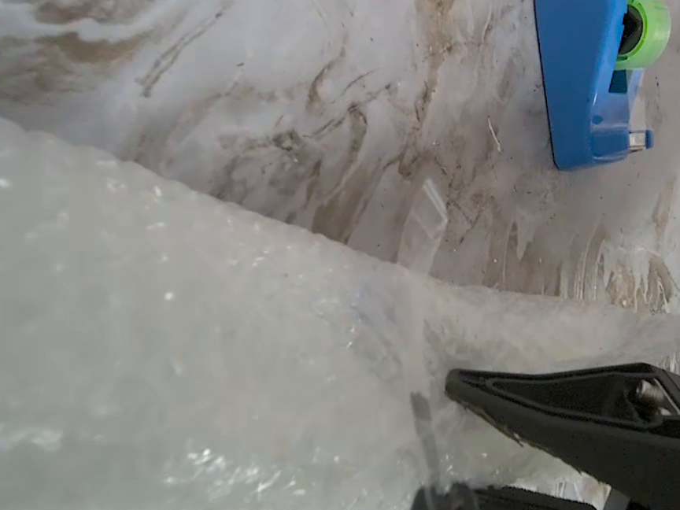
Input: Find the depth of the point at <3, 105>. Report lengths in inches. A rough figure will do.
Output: From where the picture was taken, the point at <3, 105> is about 7 in away.
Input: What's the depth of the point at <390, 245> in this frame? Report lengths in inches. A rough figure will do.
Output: From the lens, the point at <390, 245> is about 10 in away.
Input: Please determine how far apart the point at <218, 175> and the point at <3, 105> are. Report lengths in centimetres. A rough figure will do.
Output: Between the point at <218, 175> and the point at <3, 105>, the distance is 6 cm.
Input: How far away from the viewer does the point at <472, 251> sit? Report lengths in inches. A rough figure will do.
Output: The point at <472, 251> sits 11 in from the camera.
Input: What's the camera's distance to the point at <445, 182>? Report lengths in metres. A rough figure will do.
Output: Along the camera's viewing axis, the point at <445, 182> is 0.27 m out.
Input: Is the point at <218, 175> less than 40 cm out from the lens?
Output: yep
